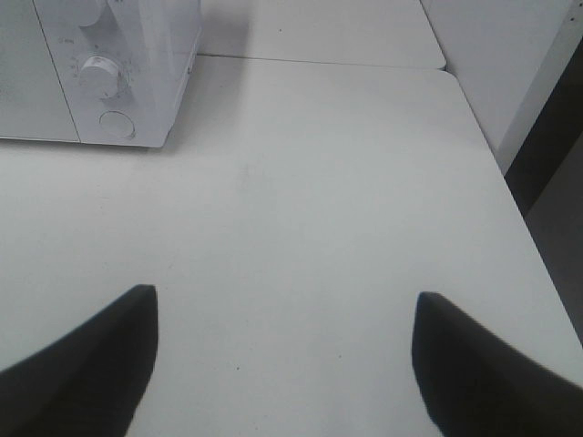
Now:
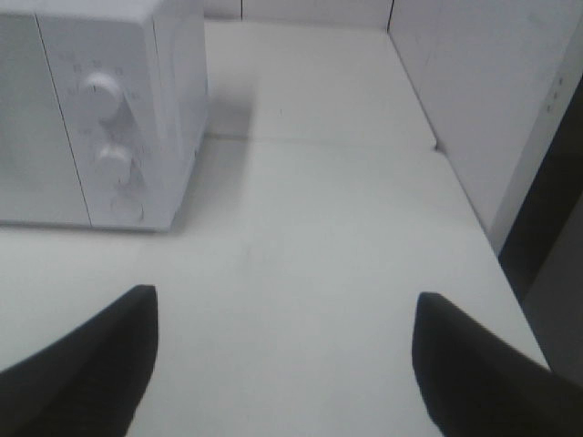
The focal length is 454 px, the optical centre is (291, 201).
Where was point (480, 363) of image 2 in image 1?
on the gripper
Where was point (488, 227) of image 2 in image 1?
[496, 146]
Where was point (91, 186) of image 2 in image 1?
[77, 101]
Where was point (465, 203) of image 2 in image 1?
[473, 126]
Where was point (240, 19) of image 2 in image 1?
out of view
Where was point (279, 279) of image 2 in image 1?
[277, 200]
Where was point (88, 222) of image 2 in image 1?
[77, 140]
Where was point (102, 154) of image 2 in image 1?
[86, 65]
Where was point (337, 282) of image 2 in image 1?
[337, 204]
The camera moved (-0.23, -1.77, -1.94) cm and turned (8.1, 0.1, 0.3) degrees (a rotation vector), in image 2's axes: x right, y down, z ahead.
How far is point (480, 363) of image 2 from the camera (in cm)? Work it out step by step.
Match in image 1: it moves with the camera, so can't triangulate
Estimated depth ≈ 8.9 cm
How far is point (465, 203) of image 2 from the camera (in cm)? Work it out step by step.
Match in image 1: (473, 126)
Lens distortion: small
Corrected for the turn = (473, 126) rotated by (-8.1, -0.1, -0.3) degrees = (469, 190)
Shift in y = 190 − 203 = -13 px
Pixels from centre = 190 − 201 = -11 px
Depth = (focal length × move down − pixels from centre × move ahead) ÷ shift = (454 × (-1.77) − (-11) × (-1.94)) ÷ (-13) = (-803.58 − 21.34) ÷ (-13) = -824.92 ÷ (-13) = 63.5 cm
